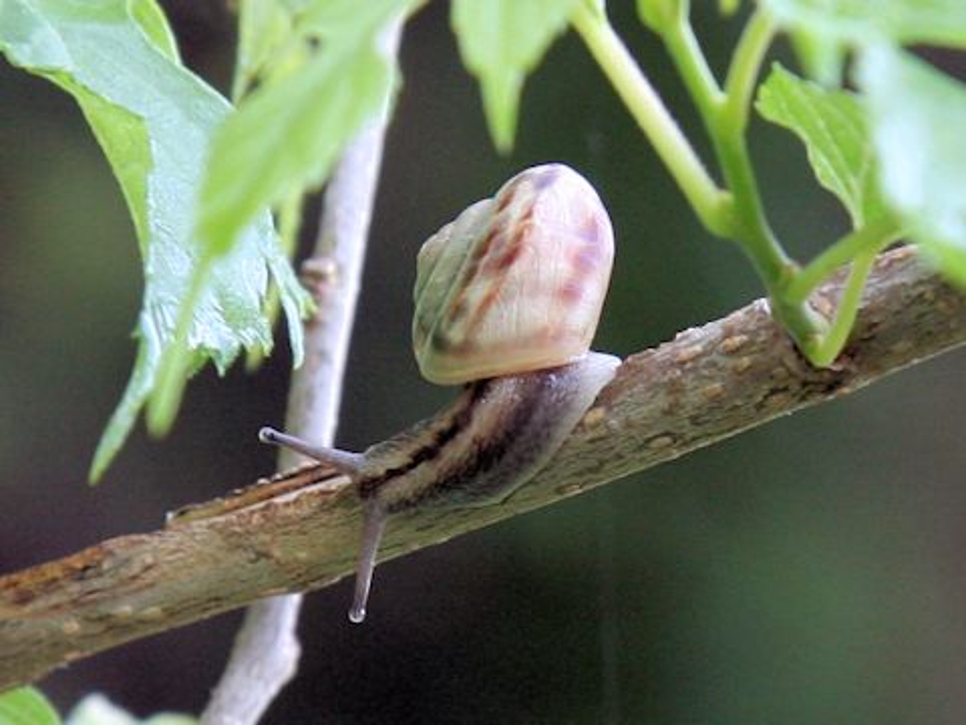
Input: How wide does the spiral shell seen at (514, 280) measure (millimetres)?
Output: 15 millimetres
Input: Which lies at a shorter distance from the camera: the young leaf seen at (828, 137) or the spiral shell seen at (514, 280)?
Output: The young leaf
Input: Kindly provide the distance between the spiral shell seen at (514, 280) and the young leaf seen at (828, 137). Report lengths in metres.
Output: 0.037 metres
